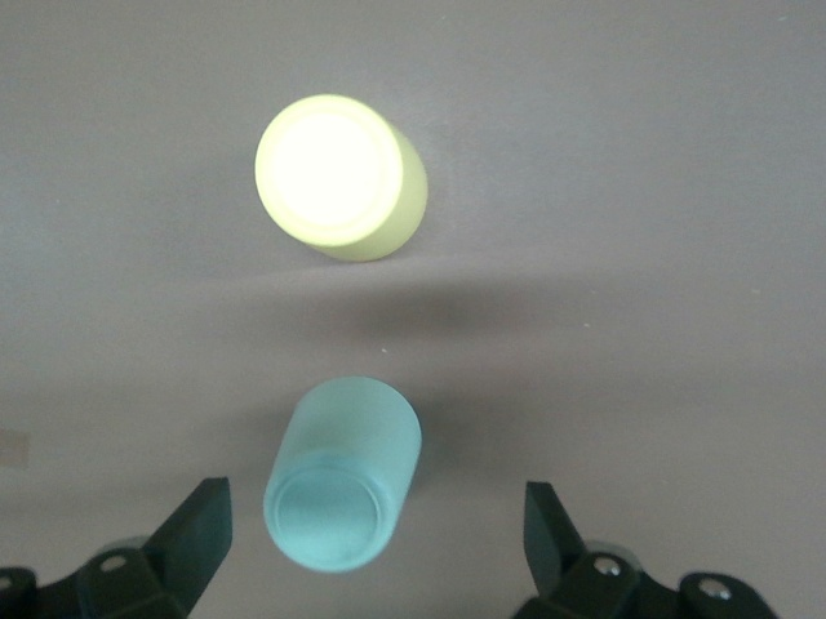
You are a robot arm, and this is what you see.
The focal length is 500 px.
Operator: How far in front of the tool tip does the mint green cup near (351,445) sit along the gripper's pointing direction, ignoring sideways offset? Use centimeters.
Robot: 5.0 centimeters ahead.
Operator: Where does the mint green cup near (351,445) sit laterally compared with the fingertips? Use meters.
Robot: Something like 0.016 meters to the left.
